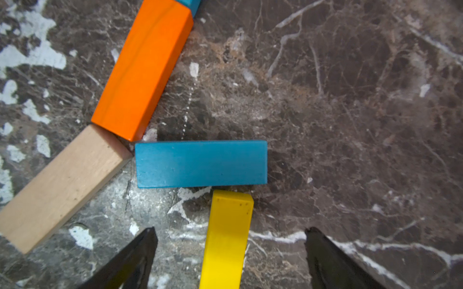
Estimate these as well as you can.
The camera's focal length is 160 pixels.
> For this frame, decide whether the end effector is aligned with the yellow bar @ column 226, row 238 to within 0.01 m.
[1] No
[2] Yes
[1] No
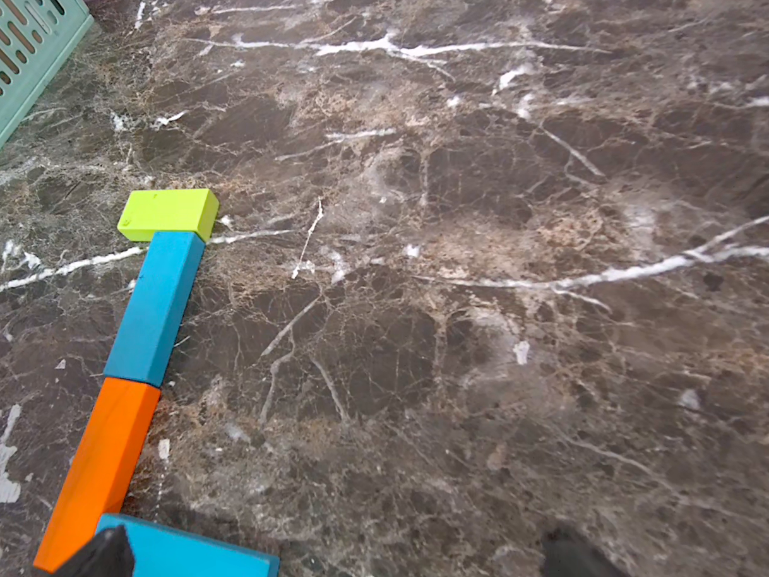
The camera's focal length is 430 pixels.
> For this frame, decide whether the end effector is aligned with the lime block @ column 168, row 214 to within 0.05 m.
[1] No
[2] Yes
[1] No
